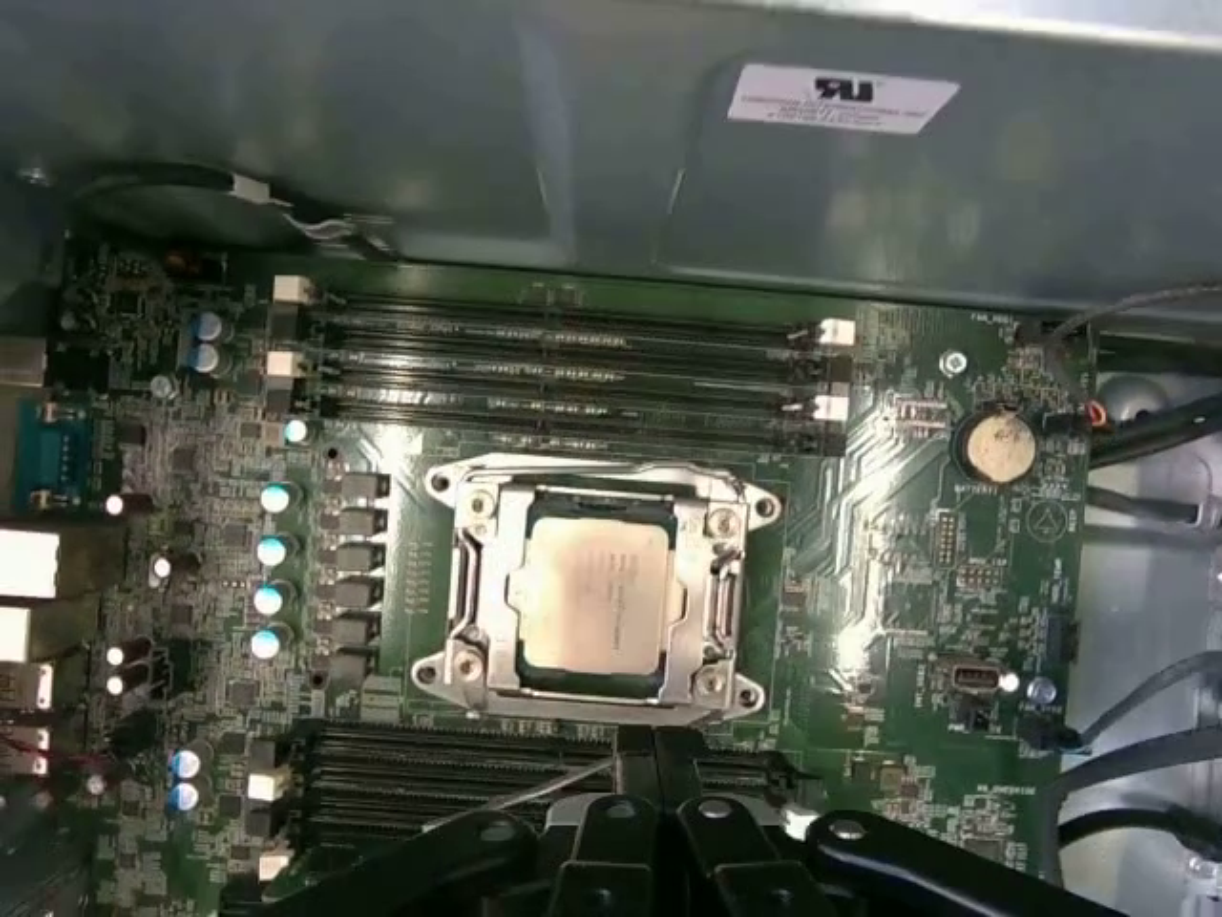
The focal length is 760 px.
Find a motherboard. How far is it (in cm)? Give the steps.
Location: (440, 524)
Opposite edges: (59, 573), (1074, 643)
Apparent size = sqrt((1074 - 59)**2 + (643 - 573)**2) = 1017 px
Actual size ~ 28.5 cm
Distance = focal length * actual size / apparent size = 760 * 28.5 / 1017 = 21.3 cm
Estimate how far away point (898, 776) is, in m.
0.226
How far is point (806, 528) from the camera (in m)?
0.225
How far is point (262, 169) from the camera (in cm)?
16.7
